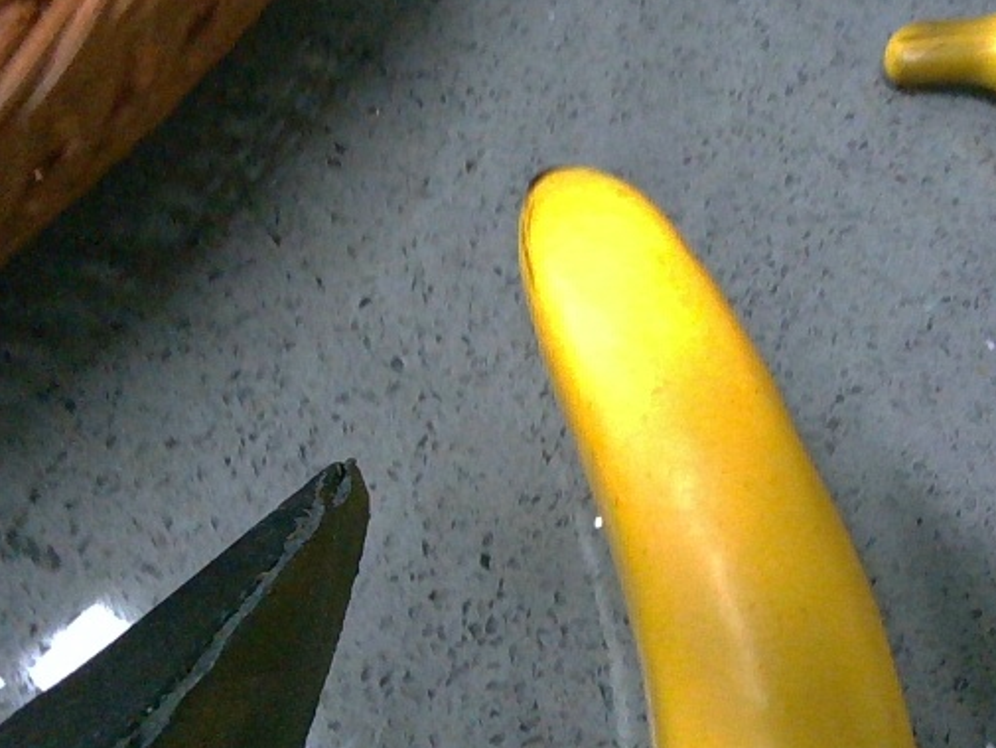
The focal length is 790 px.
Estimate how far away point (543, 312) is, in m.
0.140
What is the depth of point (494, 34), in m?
0.210
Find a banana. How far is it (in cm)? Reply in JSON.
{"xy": [756, 618], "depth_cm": 10.8}
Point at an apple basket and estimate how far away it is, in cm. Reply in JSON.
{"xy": [93, 30], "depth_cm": 12.4}
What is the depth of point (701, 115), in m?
0.202
